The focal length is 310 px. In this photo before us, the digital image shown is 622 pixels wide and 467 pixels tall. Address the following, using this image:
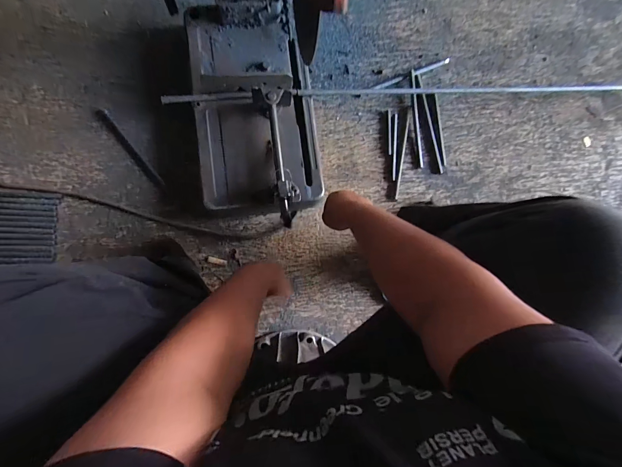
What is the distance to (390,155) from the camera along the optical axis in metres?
0.745

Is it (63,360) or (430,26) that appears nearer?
(63,360)

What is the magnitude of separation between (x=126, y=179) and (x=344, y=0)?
57.2cm

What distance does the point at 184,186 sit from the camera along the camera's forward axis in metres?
0.687

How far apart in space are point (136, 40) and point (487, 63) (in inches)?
34.02

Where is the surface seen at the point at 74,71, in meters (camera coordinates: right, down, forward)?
(-0.507, -0.346, 0.656)

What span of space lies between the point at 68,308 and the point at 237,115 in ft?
1.532

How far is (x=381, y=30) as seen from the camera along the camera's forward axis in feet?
2.544

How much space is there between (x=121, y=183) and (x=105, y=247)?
0.139m

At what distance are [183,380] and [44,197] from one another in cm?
62.0

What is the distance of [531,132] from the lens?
801 millimetres

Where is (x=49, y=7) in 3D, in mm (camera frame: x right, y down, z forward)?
(-569, -491, 665)

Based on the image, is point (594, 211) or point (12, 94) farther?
point (12, 94)

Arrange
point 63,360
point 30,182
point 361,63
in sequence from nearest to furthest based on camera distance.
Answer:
1. point 63,360
2. point 30,182
3. point 361,63

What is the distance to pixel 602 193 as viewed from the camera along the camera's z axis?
80.9 centimetres

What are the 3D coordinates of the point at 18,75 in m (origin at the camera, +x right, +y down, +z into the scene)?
(-0.619, -0.335, 0.649)

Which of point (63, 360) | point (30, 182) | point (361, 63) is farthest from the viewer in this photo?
point (361, 63)

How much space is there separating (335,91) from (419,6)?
1.080 feet

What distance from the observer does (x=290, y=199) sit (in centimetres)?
60.3

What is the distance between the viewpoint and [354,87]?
2.467ft

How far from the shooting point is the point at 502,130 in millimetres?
789

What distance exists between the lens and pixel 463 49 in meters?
0.796
